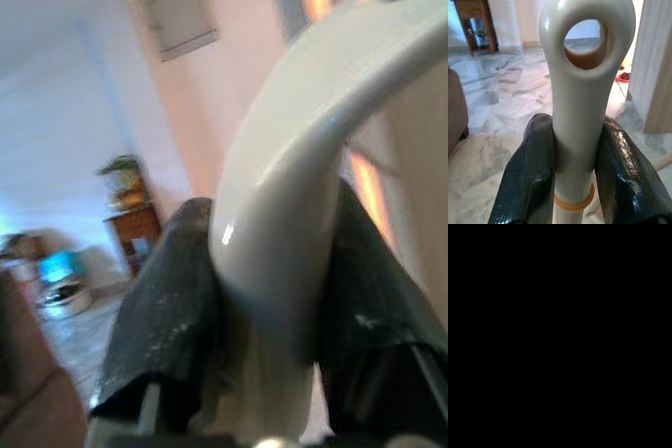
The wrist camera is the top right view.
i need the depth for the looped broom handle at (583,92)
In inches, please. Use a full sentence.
From where the picture was taken, the looped broom handle at (583,92) is about 2.5 in away.

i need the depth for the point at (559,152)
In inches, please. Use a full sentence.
From where the picture was taken, the point at (559,152) is about 3.1 in away.

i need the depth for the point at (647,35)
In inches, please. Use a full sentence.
From where the picture was taken, the point at (647,35) is about 43.1 in away.

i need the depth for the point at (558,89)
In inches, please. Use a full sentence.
From where the picture was taken, the point at (558,89) is about 2.6 in away.

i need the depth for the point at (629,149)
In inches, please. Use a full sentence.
From where the picture was taken, the point at (629,149) is about 2.7 in away.

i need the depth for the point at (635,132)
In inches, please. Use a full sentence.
From where the picture was taken, the point at (635,132) is about 47.1 in away.

